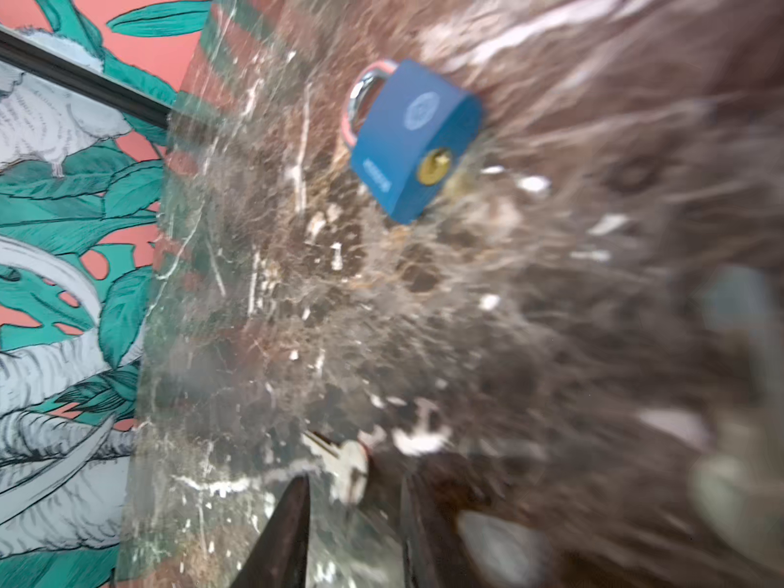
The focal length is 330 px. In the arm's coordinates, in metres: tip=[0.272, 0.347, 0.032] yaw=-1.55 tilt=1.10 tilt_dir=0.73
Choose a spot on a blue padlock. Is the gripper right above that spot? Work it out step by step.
Blue padlock: at (420, 127)
Where the gripper would land: (391, 484)
Gap right in the image ~ 0.034 m
Gap up in the image ~ 0.094 m
Image right, in the arm's axes = (cos(yaw), sin(yaw)) = (cos(-1.55), sin(-1.55)) = (0.021, -1.000)
Image up, in the arm's axes = (-sin(yaw), cos(yaw)) = (1.000, 0.021)
Move = gap right * image right + gap up * image up = 0.034 * (0.021, -1.000) + 0.094 * (1.000, 0.021) = (0.095, -0.032) m
New position = tip + move = (0.272, 0.347) + (0.095, -0.032) = (0.367, 0.315) m
Length of the move = sqrt(0.095**2 + (-0.032)**2) = 0.100 m
Lined up (within 0.02 m)? 0.100 >= 0.02, so no
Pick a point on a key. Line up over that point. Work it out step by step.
Key: at (345, 458)
Where the gripper would land: (391, 484)
Gap right in the image ~ -0.023 m
Gap up in the image ~ 0.004 m
Image right, in the arm's axes = (cos(yaw), sin(yaw)) = (cos(-1.55), sin(-1.55)) = (0.021, -1.000)
Image up, in the arm's axes = (-sin(yaw), cos(yaw)) = (1.000, 0.021)
Move = gap right * image right + gap up * image up = -0.023 * (0.021, -1.000) + 0.004 * (1.000, 0.021) = (0.004, 0.023) m
New position = tip + move = (0.272, 0.347) + (0.004, 0.023) = (0.276, 0.370) m
Length of the move = sqrt(0.004**2 + 0.023**2) = 0.023 m
Lined up before moving (within 0.02 m)? 0.023 >= 0.02, so no
